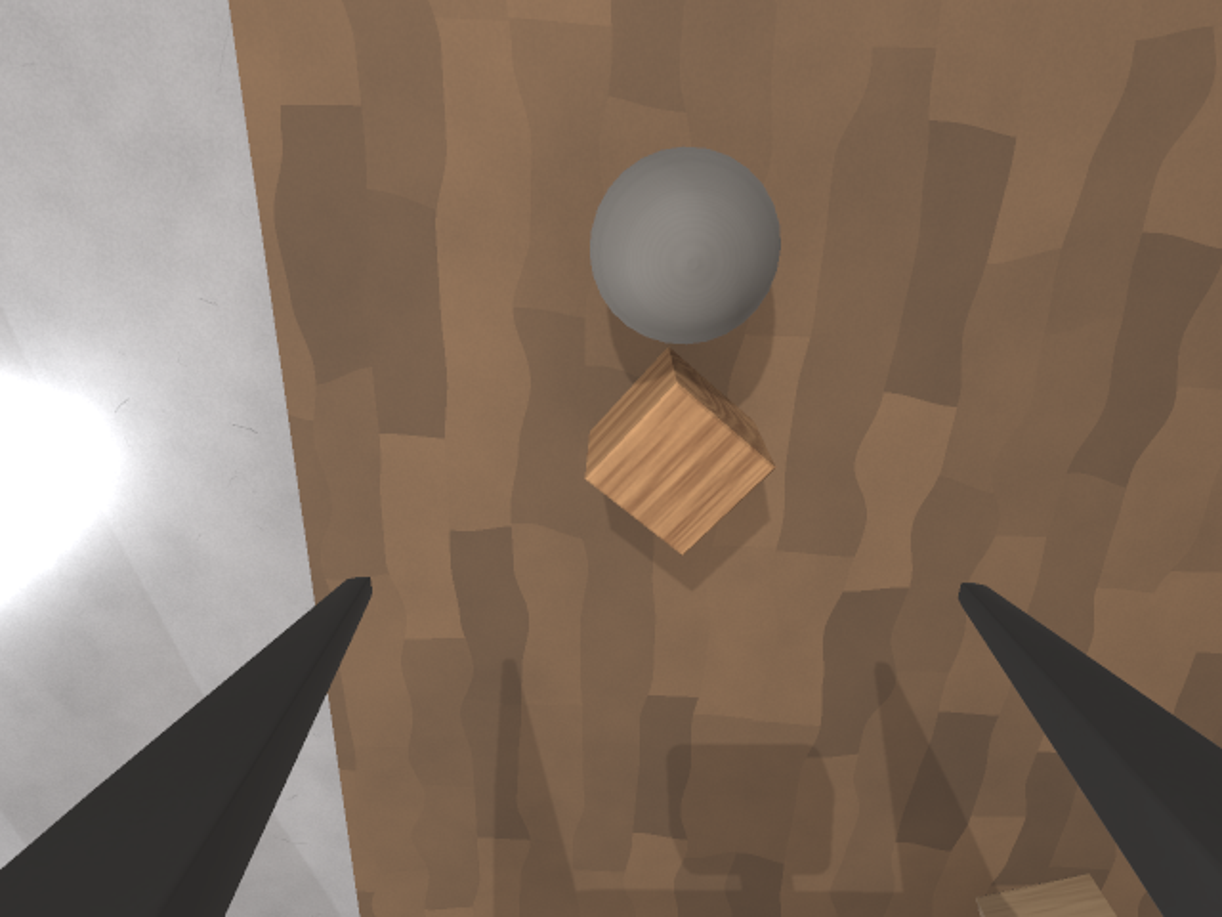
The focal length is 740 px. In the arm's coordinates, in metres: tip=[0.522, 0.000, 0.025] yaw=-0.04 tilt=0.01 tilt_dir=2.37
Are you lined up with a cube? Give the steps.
Cube: at (676, 453)
Going straight down, the gripper lands at: (654, 480)
Gap right in the image ≈ 0.005 m
Gap up in the image ≈ 0.006 m
Image right, in the arm's axes = (cos(yaw), sin(yaw)) = (cos(-0.04), sin(-0.04)) = (0.999, -0.040)
Image up, in the arm's axes = (-sin(yaw), cos(yaw)) = (0.040, 0.999)
Move = gap right * image right + gap up * image up = 0.005 * (0.999, -0.040) + 0.006 * (0.040, 0.999) = (0.005, 0.006) m
New position = tip + move = (0.522, 0.000) + (0.005, 0.006) = (0.527, 0.006) m
Distance to move = sqrt(0.005^2 + 0.006^2) = 0.008 m
Lined up (within 0.02 m)? 0.008 < 0.02, so yes
